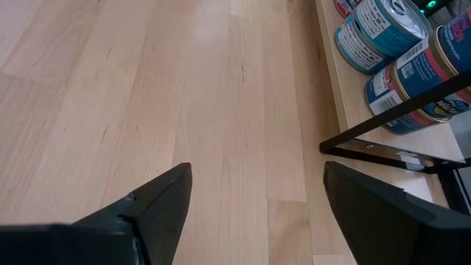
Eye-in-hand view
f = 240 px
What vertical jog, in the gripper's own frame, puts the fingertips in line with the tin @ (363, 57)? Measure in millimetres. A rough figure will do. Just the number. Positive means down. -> -39
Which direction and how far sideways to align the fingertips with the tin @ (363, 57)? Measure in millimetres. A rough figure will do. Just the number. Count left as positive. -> -140
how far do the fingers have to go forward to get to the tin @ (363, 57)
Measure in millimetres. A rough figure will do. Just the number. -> 197
